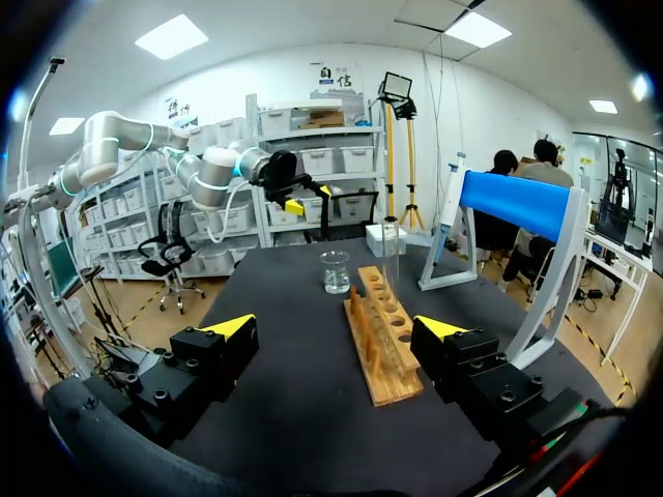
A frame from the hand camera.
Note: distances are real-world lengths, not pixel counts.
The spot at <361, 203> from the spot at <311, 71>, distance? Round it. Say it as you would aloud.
one hundred sixty-eight centimetres
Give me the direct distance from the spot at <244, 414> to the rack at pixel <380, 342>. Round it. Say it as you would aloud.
twenty-one centimetres
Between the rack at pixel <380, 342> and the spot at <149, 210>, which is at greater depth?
the spot at <149, 210>
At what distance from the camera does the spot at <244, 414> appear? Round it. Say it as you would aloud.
twenty-one centimetres
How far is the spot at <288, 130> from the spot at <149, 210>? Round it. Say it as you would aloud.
one hundred seventy-six centimetres
